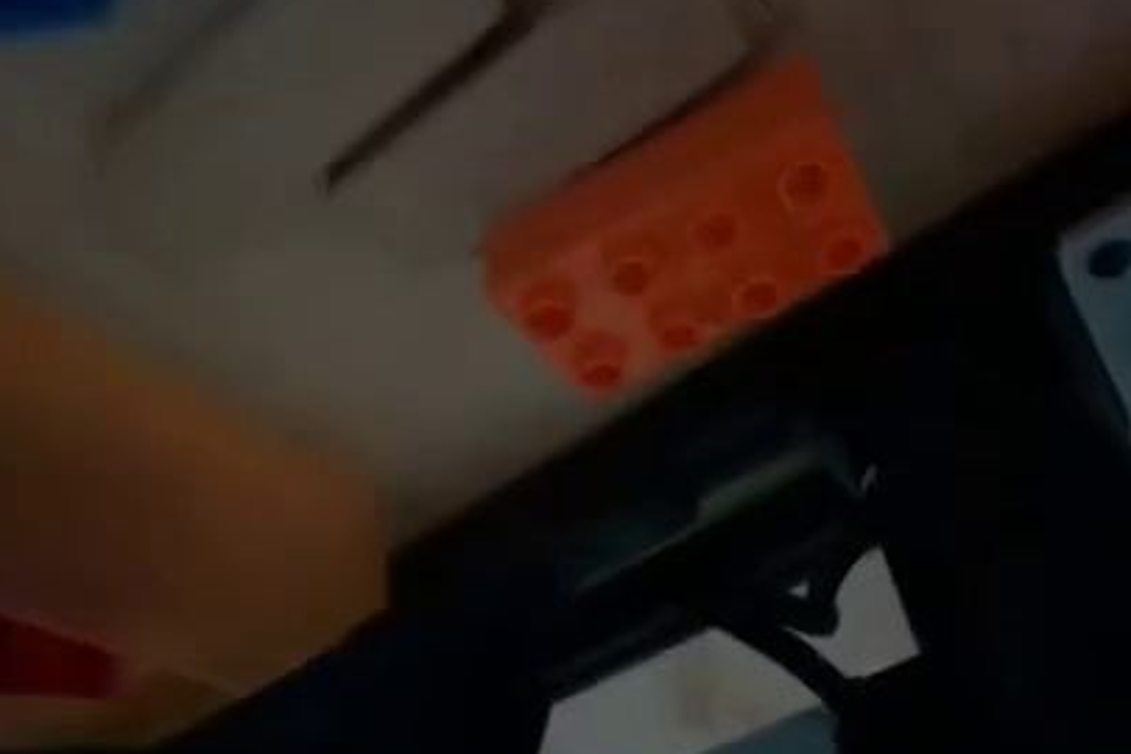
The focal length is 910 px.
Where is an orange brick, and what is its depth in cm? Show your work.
Pixel: (693, 258)
Edges: (516, 324), (842, 146)
Apparent size = √((842 − 516)² + (324 − 146)²) = 371 px
Real size ≈ 6.2 cm
Distance from the camera = focal length × real size / apparent size = 910 × 6.2 / 371 = 15.2 cm
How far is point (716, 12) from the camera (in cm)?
14.6
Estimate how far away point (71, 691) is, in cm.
23.9
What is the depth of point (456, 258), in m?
0.17
